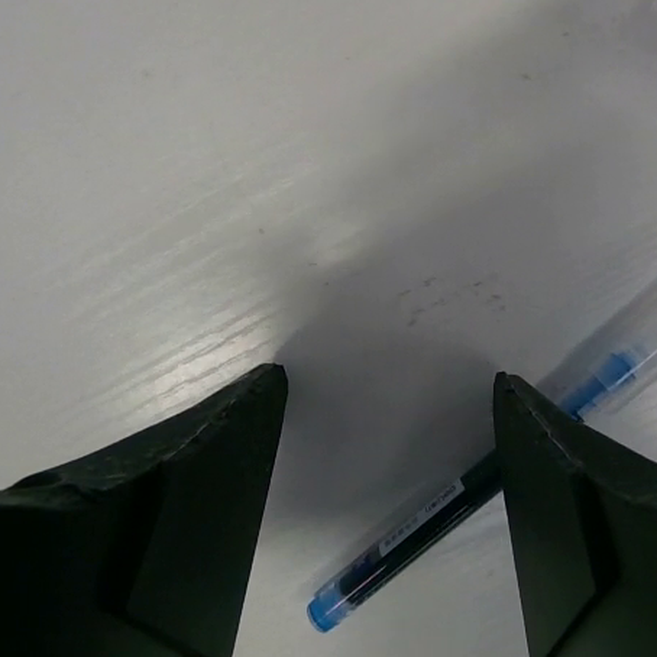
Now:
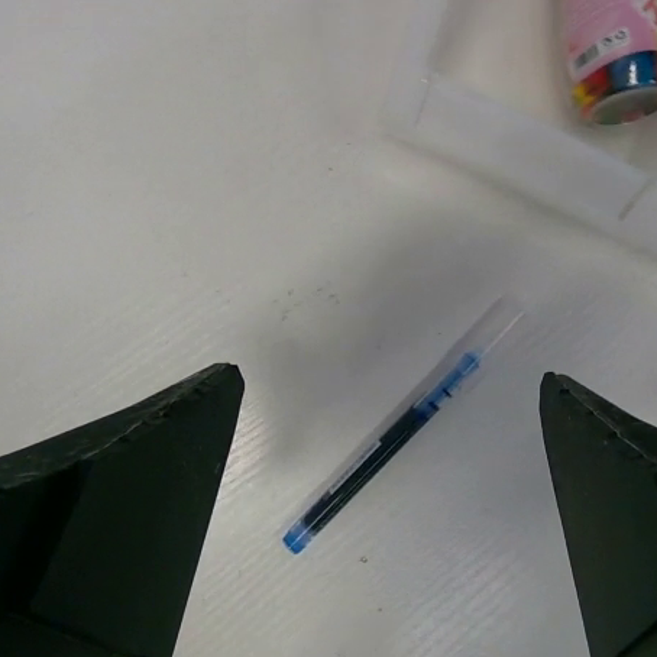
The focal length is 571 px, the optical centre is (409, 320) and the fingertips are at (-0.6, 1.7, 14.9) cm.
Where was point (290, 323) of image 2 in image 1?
[420, 332]
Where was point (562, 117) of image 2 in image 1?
out of view
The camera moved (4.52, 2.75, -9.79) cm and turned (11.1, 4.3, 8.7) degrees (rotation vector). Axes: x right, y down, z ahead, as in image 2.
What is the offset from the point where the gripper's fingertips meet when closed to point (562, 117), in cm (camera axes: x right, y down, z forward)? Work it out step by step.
Match in image 1: out of view, so can't triangulate
Depth by eye ≈ 25.5 cm
Right of the camera = (x − centre x) × depth ÷ focal length = (562 − 409) × 25.5 ÷ 571 = 6.8 cm
Down from the camera = (y − centre y) × depth ÷ focal length = (117 − 320) × 25.5 ÷ 571 = -9.1 cm
Offset = (right, down, depth) − fingertips = (6.8, -9.1, 25.5) − (-0.6, 1.7, 14.9) = (7.4, -10.8, 10.6) cm
If I closed now, would that point be between the fingertips? no
